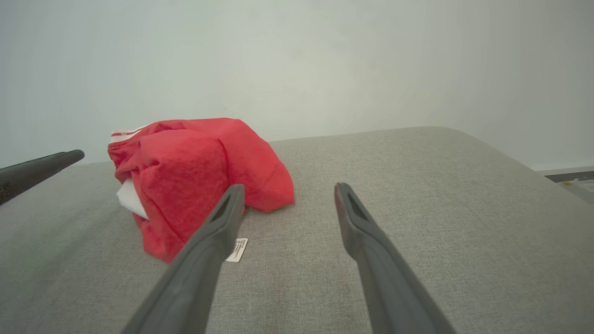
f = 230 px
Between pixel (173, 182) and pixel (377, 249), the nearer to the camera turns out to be pixel (377, 249).
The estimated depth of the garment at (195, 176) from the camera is 18.1 cm.
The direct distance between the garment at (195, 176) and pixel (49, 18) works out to 71.6 cm.
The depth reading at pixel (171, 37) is 53.5 cm.
